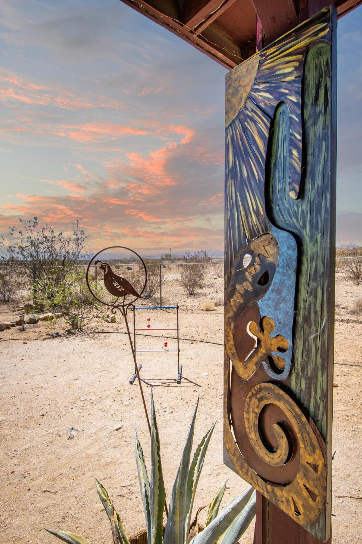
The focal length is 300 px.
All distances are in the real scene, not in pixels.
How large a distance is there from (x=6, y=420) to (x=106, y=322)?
3.74 m

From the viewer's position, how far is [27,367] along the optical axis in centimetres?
412

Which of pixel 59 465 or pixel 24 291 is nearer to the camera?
pixel 59 465

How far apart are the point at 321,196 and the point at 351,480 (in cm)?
210

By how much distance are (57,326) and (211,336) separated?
3.27 m

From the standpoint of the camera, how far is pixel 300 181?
0.93 m

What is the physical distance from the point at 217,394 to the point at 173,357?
4.20 ft

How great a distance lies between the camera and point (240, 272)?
44.5 inches

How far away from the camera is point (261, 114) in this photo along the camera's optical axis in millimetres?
1058

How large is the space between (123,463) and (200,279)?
31.5 feet

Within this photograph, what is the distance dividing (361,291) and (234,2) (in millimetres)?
10159

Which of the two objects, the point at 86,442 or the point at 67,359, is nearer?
the point at 86,442

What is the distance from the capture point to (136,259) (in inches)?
955

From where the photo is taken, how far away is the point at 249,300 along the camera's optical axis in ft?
3.56

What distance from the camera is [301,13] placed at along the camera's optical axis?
996 mm

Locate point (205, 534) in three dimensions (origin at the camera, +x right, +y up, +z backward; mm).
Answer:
(88, -956, -1089)

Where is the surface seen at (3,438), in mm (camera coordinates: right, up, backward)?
(-1535, -1440, -2578)

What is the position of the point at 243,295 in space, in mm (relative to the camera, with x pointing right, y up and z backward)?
(233, -87, -1114)

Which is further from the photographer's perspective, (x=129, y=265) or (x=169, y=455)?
(x=129, y=265)

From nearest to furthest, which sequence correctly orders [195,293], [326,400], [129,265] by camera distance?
[326,400], [129,265], [195,293]

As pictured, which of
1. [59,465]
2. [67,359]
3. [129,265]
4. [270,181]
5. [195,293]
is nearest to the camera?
[270,181]

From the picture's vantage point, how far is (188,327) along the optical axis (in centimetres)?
612

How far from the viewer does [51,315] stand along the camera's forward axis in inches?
248
